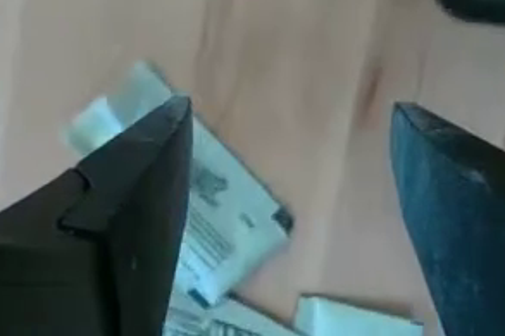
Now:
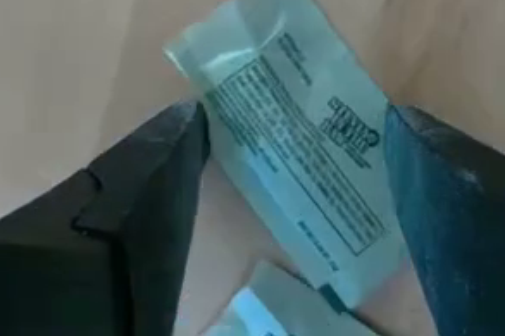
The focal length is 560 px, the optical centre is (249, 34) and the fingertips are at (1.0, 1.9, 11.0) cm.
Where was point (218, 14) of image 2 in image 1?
[93, 108]
